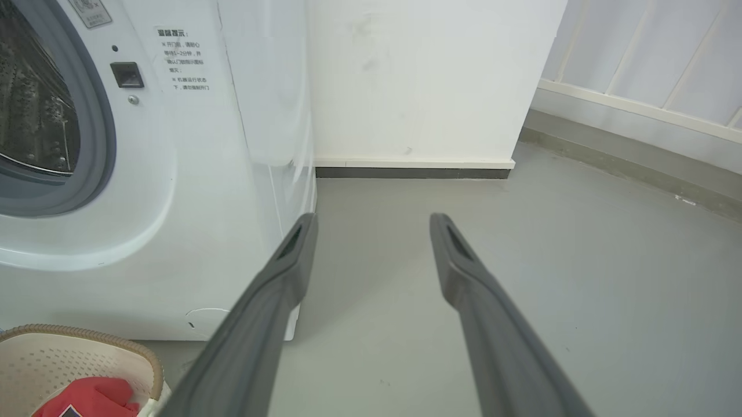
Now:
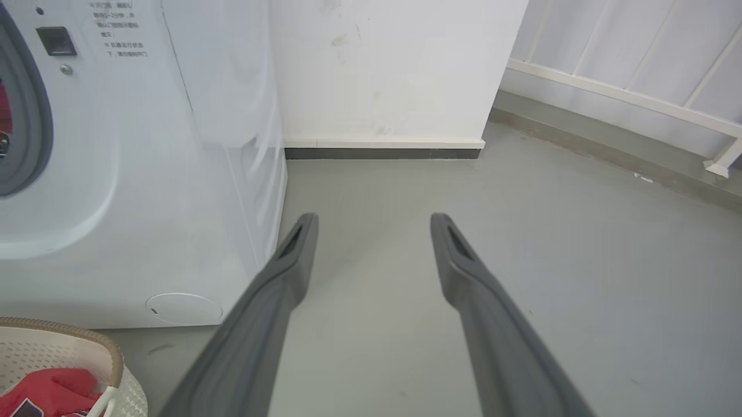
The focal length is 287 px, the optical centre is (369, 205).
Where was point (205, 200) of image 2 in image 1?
[249, 220]
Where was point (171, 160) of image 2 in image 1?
[222, 183]
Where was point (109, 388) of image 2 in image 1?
[150, 400]
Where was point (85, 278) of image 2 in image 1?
[131, 291]
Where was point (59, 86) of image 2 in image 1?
[126, 114]
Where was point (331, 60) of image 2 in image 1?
[362, 84]
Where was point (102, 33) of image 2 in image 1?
[170, 69]
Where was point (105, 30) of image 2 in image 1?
[173, 66]
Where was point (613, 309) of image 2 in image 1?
[657, 341]
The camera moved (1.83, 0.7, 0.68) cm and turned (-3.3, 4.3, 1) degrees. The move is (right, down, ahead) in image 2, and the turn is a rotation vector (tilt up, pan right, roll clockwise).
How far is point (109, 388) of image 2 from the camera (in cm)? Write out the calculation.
Same point in image 1: (150, 400)
Lens distortion: too large to triangulate
Depth by eye ≈ 31.2 cm
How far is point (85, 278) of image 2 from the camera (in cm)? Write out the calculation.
Same point in image 1: (131, 291)
Lens distortion: too large to triangulate
Depth by eye ≈ 38.5 cm
